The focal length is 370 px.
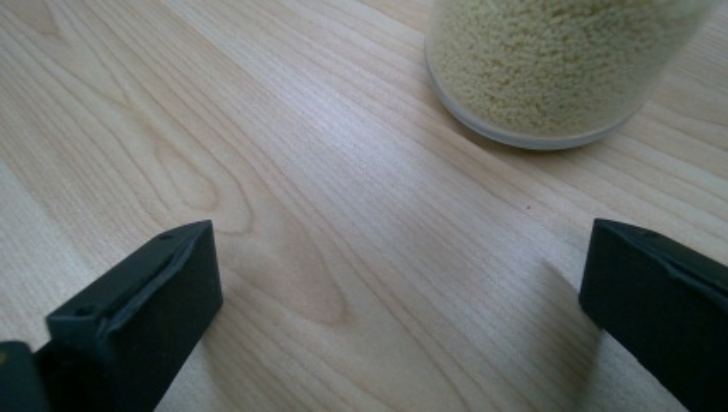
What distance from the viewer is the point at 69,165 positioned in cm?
15.7

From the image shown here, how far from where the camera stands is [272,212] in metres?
0.145

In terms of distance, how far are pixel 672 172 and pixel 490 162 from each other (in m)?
0.073

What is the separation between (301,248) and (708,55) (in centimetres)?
21.2

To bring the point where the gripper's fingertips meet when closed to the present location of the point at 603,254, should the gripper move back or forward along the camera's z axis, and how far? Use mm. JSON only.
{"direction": "back", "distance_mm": 25}

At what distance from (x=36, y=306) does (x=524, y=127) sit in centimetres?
18.8

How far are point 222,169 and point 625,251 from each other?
13.9 centimetres

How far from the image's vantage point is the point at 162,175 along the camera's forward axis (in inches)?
6.03

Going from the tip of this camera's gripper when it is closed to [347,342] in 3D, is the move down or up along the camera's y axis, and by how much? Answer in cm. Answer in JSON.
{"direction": "down", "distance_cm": 3.7}

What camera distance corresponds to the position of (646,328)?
7.7 cm

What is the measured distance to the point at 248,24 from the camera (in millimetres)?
193

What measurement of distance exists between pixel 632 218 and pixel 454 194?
0.068 m

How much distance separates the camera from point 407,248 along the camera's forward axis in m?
0.138

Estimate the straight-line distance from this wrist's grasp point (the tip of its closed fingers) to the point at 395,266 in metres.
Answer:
0.026

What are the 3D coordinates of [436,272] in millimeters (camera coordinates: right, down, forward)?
(27, 23, 133)

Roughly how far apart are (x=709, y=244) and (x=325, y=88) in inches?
6.47

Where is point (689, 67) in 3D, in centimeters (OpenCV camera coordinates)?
(15.4, -6.6, 17.5)

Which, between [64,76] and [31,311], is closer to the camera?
[31,311]

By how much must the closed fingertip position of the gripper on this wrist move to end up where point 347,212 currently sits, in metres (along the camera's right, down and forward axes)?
(-0.015, -0.006, 0.032)

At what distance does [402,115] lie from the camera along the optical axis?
16.5 cm

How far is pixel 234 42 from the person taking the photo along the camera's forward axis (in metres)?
0.188

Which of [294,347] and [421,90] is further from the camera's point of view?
[421,90]

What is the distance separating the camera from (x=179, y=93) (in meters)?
0.173

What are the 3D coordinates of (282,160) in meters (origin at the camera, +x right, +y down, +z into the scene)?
(-0.033, -0.019, 0.155)
